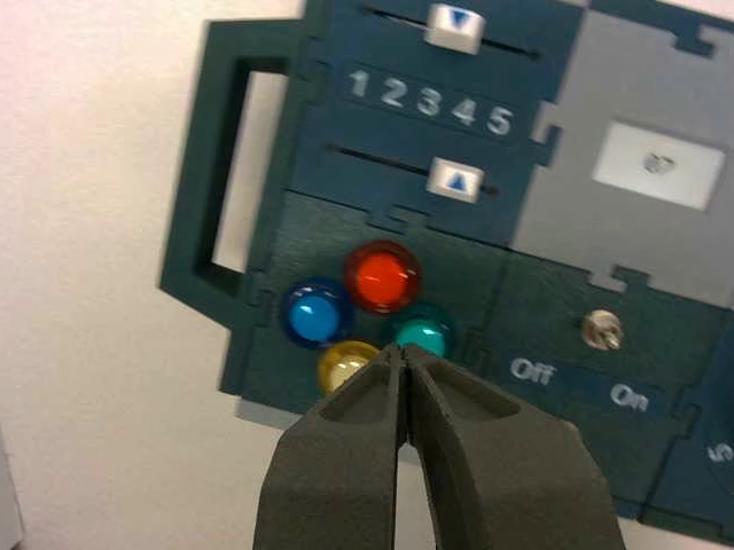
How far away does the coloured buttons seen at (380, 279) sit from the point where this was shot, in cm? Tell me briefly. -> It's 17.3 cm away.
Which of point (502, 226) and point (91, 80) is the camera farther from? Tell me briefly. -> It would be point (91, 80).
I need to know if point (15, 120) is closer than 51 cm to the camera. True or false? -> True
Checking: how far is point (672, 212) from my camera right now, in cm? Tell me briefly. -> It's about 17.2 cm away.
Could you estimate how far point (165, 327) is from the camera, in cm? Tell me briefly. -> The camera is 32.2 cm from point (165, 327).
